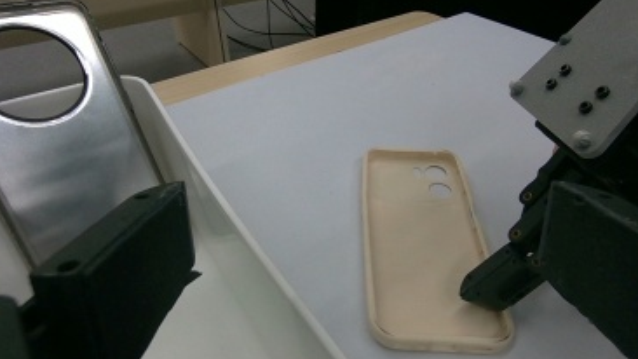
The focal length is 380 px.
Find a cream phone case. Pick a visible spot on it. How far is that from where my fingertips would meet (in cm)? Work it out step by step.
Where the fingertips would meet: at (368, 194), depth: about 11.4 cm
Cream phone case: at (424, 239), depth: about 26.6 cm
Forward = object depth - fingertip depth = 26.6 - 11.4 = 15.2 cm
Right of the fingertips: about 5.3 cm
Down from the fingertips: about 4.2 cm
Straight-line distance = sqrt(forward^2 + right^2 + down^2) = sqrt(15.2^2 + 5.3^2 + 4.2^2) = 16.6 cm
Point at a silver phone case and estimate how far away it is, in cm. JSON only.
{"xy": [49, 124], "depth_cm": 20.9}
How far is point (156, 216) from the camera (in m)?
0.08
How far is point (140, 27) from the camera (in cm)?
223.3
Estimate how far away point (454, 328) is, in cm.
21.7
